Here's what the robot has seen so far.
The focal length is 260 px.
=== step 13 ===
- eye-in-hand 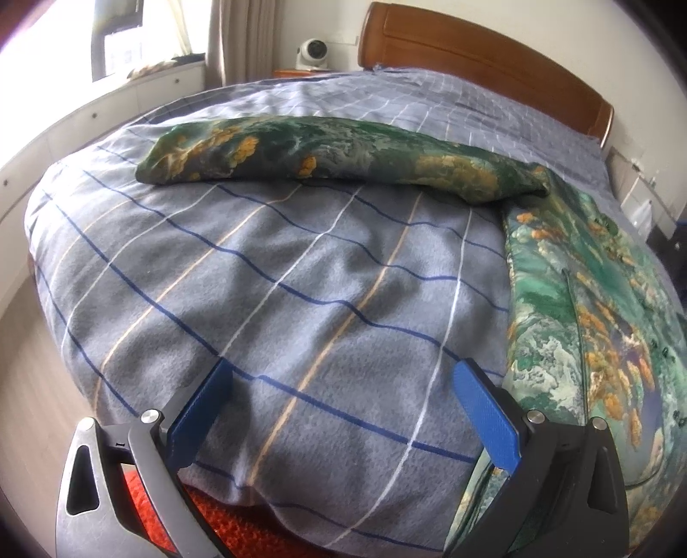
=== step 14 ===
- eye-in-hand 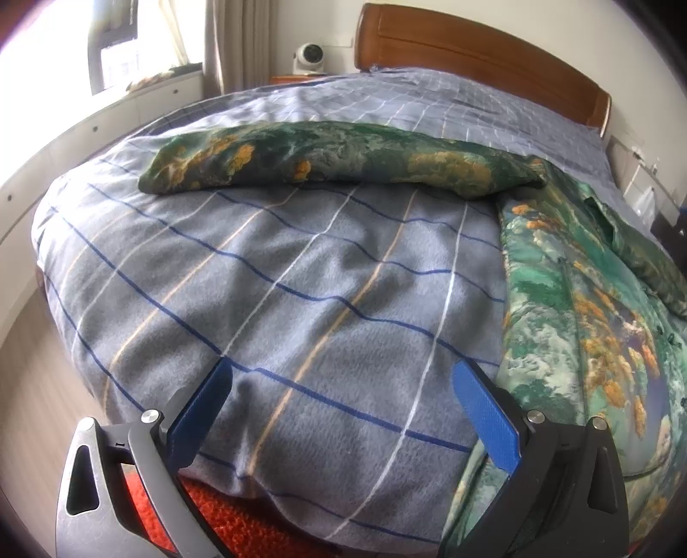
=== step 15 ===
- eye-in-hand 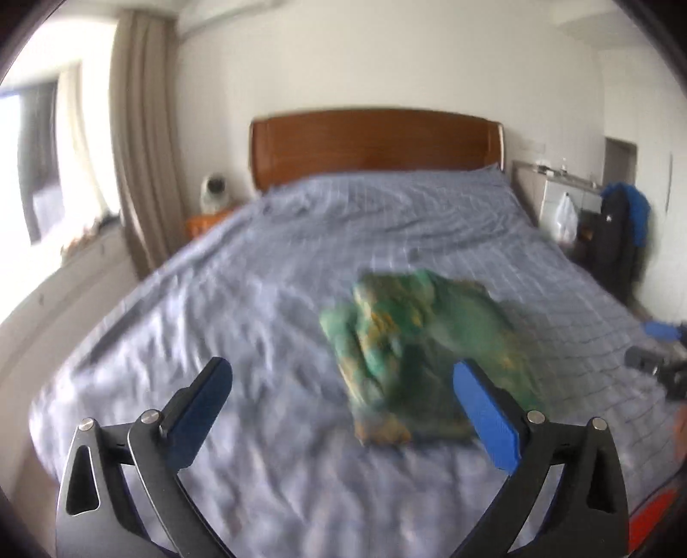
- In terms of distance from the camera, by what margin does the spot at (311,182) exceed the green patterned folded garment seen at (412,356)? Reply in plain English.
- Around 132.2 cm deeper.
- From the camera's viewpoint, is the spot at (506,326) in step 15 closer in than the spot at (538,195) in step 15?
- yes
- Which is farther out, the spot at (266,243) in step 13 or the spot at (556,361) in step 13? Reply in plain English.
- The spot at (266,243) in step 13 is farther.
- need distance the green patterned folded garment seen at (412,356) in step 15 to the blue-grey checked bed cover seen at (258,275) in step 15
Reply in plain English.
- roughly 56.8 cm
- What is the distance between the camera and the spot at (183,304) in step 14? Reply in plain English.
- I'd estimate 12.5 cm.
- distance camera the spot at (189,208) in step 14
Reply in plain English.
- I'd estimate 18.0 cm.
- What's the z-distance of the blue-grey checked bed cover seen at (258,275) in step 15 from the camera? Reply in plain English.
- 74.5 cm from the camera.
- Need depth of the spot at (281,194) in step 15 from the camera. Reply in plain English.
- Somewhere near 165.6 cm.
